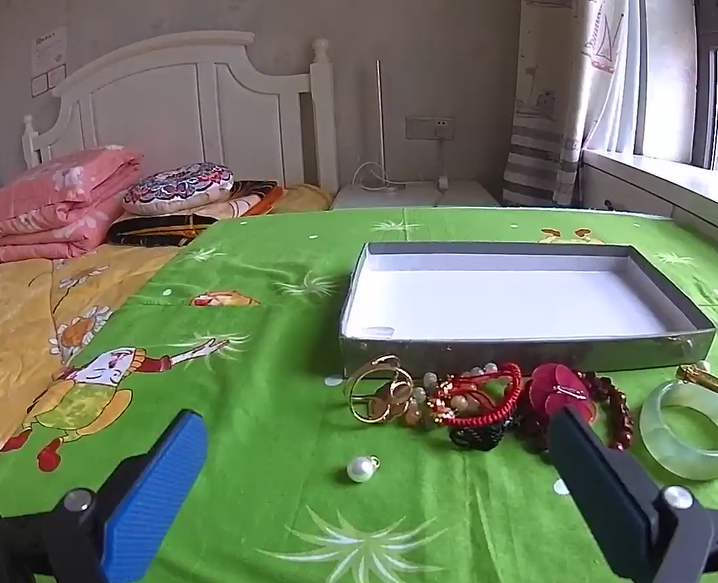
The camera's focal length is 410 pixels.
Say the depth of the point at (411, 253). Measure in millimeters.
about 410 millimeters
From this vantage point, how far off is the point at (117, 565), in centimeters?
about 5.6 centimeters
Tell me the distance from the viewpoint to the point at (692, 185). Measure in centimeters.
about 57.5 centimeters
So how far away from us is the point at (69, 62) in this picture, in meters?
about 1.336 meters
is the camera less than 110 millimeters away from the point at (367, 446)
no
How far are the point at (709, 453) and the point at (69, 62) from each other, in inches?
about 89.4 inches
